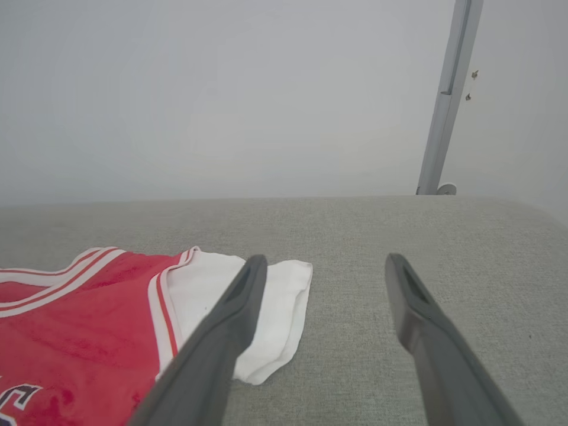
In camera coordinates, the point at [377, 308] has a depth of 24.3 cm.
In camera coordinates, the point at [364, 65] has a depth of 45.7 cm.
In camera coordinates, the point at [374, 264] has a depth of 28.7 cm.
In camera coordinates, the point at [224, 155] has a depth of 56.2 cm.
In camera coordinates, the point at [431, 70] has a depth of 45.2 cm.
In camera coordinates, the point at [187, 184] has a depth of 60.3 cm.
